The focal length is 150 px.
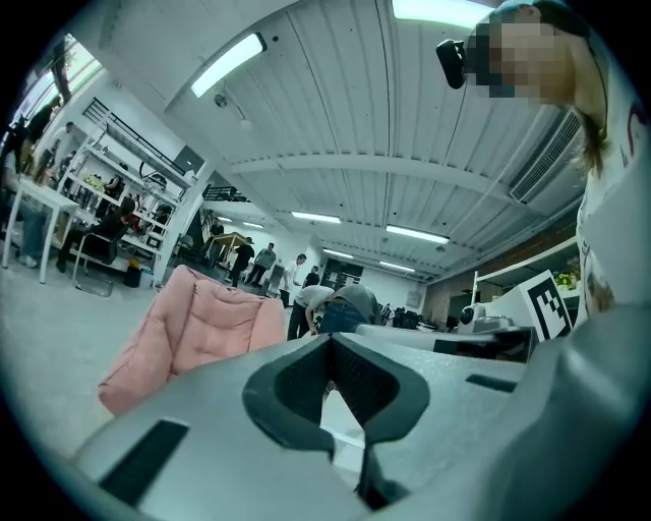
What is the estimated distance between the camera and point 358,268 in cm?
497.8

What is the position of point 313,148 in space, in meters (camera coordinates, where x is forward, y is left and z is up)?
(2.028, 0.197, 1.665)

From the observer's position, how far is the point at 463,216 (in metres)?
2.15

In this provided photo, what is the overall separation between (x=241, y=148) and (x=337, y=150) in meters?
1.86

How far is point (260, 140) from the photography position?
203.8cm

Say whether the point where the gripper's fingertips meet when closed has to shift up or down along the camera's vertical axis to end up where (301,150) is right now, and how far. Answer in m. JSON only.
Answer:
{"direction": "up", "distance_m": 1.766}

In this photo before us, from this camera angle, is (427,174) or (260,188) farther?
(260,188)

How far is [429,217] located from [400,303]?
2933mm

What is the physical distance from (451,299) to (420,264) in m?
1.78

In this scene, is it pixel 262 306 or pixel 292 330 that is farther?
pixel 292 330

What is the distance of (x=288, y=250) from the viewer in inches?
188.14

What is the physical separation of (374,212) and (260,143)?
253.9 cm

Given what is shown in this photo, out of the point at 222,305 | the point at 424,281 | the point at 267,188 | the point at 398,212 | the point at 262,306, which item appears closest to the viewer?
the point at 222,305

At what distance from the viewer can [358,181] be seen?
2455 mm

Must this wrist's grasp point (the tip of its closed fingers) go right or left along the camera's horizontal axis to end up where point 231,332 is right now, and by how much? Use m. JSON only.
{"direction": "left", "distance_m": 0.499}

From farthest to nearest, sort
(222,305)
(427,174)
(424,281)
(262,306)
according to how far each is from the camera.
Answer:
(424,281), (427,174), (262,306), (222,305)

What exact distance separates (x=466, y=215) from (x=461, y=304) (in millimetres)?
1838

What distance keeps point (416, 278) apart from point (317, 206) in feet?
12.52

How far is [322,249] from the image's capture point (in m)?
5.18

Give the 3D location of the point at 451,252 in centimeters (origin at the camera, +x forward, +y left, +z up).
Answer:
(343.8, -328.1, 15.1)

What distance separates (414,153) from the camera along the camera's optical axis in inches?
61.41

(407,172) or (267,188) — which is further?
(267,188)

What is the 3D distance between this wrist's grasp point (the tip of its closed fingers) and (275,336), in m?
0.74

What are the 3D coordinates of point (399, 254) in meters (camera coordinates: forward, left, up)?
(4.757, -2.356, 0.120)

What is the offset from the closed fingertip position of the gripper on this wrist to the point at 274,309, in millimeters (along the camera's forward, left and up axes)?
(728, 312, -242)

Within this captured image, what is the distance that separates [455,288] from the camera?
3.55m

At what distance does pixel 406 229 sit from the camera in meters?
2.67
